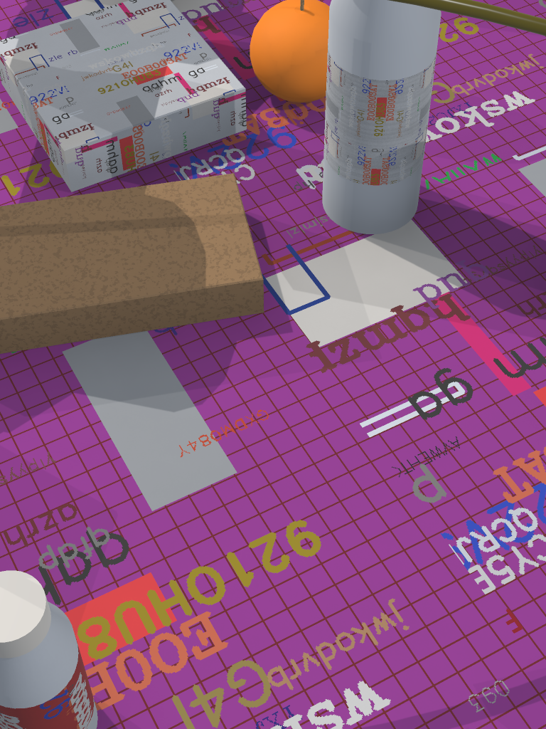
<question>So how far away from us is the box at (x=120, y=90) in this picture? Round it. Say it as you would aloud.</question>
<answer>seventy-six centimetres</answer>
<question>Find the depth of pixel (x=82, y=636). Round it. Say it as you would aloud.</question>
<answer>fifty-six centimetres</answer>
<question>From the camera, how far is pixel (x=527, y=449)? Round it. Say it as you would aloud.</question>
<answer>sixty-two centimetres</answer>
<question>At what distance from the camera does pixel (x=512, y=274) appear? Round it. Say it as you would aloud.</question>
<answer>seventy centimetres</answer>
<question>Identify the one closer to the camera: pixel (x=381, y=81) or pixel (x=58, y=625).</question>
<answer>pixel (x=58, y=625)</answer>
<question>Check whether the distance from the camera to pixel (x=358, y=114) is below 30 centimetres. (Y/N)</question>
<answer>N</answer>
